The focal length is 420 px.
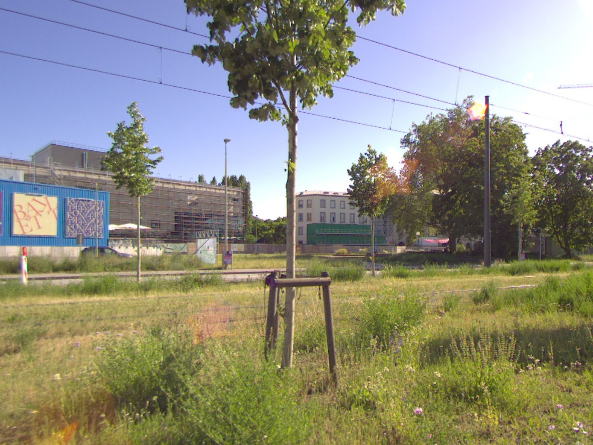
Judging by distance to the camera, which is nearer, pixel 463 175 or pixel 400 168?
pixel 463 175

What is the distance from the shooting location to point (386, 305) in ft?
19.1

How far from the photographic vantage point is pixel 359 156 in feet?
66.1

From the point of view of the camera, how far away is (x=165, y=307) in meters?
9.34

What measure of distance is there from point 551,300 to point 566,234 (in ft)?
182

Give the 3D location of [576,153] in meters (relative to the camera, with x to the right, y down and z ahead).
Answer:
(38.53, -9.20, 55.90)

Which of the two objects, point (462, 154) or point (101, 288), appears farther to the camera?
point (462, 154)

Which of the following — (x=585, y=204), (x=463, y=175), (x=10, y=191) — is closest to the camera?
(x=463, y=175)

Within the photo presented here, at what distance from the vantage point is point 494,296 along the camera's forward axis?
9263mm

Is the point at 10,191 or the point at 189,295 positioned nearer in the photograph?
the point at 189,295

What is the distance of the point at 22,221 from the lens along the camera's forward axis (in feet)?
155

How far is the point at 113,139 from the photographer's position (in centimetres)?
1486

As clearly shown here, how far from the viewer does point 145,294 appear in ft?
38.2

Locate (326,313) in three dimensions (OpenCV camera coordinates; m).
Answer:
(0.60, 1.70, 8.13)

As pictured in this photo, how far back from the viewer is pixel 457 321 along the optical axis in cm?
722

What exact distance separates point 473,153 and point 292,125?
48.2 metres

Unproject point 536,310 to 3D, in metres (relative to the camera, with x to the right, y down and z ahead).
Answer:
(5.01, 1.76, 8.40)

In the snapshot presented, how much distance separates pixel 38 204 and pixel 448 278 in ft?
157

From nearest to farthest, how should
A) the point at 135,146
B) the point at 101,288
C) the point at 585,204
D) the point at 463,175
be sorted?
the point at 101,288 < the point at 135,146 < the point at 463,175 < the point at 585,204

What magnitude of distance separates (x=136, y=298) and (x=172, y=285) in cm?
264

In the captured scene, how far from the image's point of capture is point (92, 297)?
1091 centimetres

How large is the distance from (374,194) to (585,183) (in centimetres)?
4910

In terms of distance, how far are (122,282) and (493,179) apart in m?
39.2
